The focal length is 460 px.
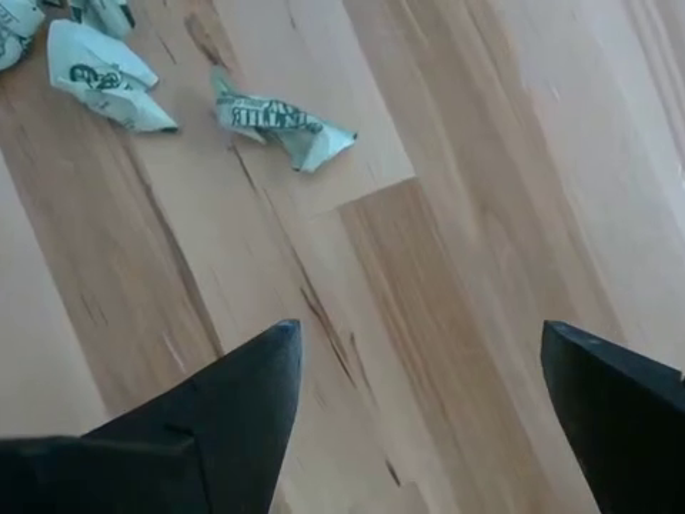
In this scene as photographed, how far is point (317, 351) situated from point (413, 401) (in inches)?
1.52

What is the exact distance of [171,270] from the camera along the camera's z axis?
0.549 feet

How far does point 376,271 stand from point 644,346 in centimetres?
10.5

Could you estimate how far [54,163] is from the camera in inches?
6.69

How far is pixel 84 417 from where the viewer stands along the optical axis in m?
0.164

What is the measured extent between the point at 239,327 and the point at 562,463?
127mm

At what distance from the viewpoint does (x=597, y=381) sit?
7.9 cm

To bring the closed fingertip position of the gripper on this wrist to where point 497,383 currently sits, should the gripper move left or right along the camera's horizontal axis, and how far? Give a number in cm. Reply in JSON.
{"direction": "right", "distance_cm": 3.7}

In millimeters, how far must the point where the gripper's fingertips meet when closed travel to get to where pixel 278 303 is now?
72

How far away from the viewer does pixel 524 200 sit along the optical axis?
0.551 feet

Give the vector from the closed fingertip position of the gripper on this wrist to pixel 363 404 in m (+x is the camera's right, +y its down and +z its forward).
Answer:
(-0.012, 0.033, 0.056)

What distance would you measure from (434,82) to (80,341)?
15.6 cm

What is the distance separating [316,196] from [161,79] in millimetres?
69

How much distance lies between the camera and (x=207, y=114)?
17.1 cm

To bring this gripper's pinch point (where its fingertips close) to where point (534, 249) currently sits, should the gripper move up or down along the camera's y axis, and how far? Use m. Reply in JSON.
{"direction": "up", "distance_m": 0.022}

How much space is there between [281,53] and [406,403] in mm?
135

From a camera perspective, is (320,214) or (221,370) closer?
(221,370)

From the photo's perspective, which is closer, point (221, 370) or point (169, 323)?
point (221, 370)

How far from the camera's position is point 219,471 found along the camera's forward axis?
67 mm

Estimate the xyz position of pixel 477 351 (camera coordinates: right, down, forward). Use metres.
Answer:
(0.049, 0.034, 0.165)

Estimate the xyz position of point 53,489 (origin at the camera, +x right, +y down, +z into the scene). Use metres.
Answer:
(-0.023, 0.019, 0.039)

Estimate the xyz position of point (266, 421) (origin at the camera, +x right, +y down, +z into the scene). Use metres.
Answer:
(-0.013, 0.029, 0.084)

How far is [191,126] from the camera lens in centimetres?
17.0

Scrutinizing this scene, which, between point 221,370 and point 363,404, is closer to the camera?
point 221,370

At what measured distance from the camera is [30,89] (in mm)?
172
